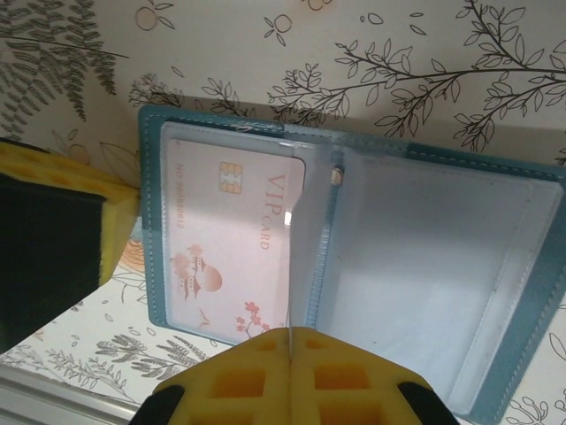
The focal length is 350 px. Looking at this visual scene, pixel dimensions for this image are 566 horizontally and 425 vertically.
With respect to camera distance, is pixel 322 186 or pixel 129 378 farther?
pixel 129 378

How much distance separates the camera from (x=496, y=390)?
0.144 meters

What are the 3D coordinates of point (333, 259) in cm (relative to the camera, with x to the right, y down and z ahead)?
(1.9, 1.9, 13.9)

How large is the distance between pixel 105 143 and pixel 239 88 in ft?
0.215

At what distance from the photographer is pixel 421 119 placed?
0.389 ft

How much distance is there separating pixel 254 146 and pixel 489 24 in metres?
0.085

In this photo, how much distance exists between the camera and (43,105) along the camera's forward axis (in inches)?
5.85

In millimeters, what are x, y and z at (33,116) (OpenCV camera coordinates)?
(-112, -42, 152)

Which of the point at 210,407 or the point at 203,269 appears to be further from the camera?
the point at 203,269

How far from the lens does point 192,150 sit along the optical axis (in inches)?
5.24

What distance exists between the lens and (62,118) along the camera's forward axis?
14.8 cm

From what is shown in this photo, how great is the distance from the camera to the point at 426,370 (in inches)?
5.78

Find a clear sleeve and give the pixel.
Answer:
(305, 230)

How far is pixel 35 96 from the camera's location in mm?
148

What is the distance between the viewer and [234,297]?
15.2 cm

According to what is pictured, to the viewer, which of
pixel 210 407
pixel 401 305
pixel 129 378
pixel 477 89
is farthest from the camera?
pixel 129 378

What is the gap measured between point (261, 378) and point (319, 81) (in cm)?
9.7

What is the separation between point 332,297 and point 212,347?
71 mm
